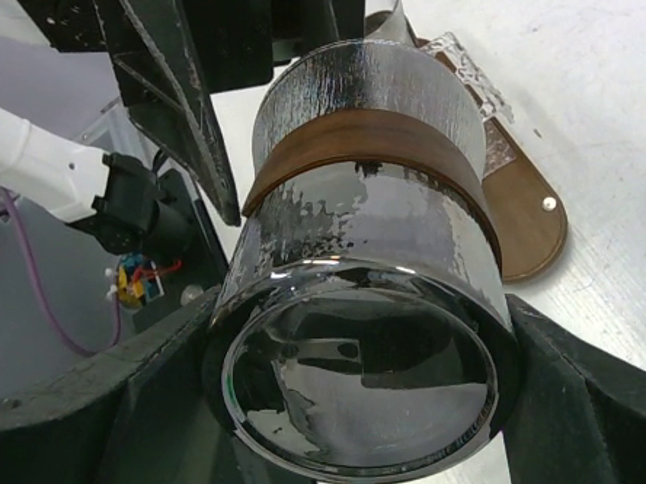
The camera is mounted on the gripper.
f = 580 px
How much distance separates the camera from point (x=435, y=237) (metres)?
0.108 metres
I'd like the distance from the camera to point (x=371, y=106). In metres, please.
0.150 metres
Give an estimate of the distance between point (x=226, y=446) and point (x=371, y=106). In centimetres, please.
49.7 centimetres
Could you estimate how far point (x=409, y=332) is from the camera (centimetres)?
10.5 centimetres
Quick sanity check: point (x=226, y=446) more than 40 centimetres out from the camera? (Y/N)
Y
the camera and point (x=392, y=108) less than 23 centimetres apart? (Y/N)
Y
